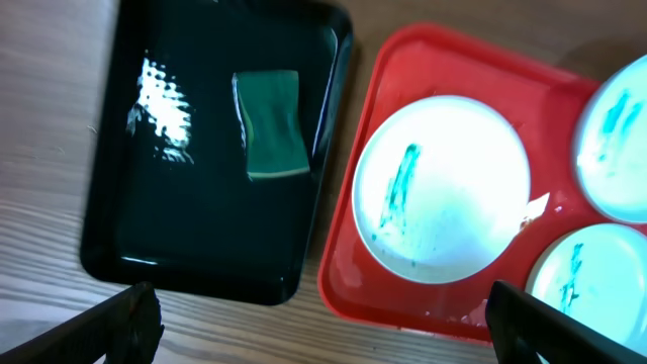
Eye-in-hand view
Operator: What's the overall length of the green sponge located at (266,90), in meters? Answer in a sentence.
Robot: The estimated length of the green sponge located at (266,90) is 0.089 meters.
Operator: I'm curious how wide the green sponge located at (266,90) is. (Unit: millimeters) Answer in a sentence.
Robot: The green sponge located at (266,90) is approximately 48 millimeters in width.
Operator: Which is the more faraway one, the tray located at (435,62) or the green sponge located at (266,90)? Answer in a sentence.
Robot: Given the tray located at (435,62) and the green sponge located at (266,90), the farther one from the lens is the tray.
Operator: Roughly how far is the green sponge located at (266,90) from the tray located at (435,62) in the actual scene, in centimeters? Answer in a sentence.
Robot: As the crow flies, the green sponge located at (266,90) to the tray located at (435,62) is 16.8 centimeters.
